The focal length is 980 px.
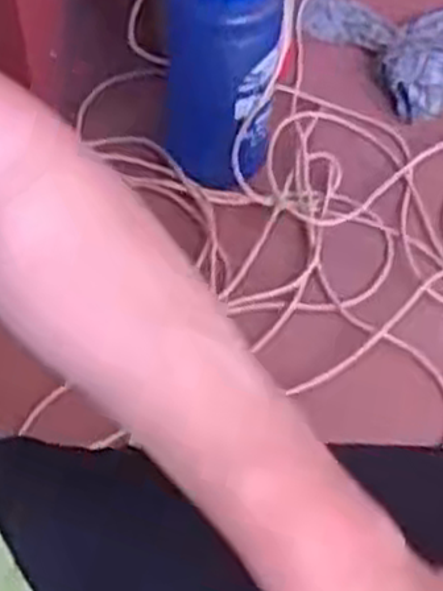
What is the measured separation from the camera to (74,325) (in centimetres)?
36.0

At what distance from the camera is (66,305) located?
1.180 ft

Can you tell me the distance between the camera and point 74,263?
35.8 centimetres

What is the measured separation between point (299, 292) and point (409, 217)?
17.2cm

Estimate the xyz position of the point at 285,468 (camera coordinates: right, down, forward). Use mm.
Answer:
(22, 59, 351)

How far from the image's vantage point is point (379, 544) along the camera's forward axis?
35.3 centimetres

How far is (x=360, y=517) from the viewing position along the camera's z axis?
0.36 m

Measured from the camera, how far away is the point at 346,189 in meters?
1.03

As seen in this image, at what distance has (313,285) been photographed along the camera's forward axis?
3.075ft

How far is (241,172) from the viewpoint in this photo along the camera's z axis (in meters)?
0.95

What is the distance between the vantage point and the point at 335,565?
0.34 m

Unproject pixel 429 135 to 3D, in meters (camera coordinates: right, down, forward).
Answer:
(0.222, -0.171, 1.029)

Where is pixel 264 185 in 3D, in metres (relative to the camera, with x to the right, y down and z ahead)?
(0.043, -0.111, 0.982)
